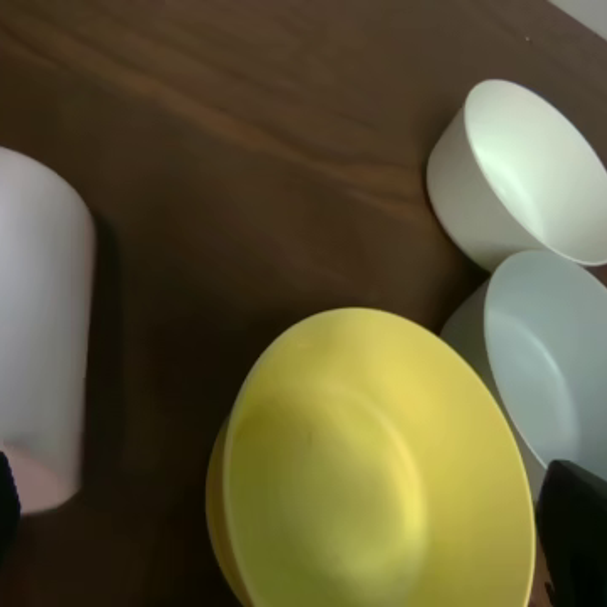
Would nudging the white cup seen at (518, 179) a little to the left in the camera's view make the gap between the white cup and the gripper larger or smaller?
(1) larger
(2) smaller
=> 2
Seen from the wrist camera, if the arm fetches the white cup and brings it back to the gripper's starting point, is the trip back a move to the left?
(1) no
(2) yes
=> 2
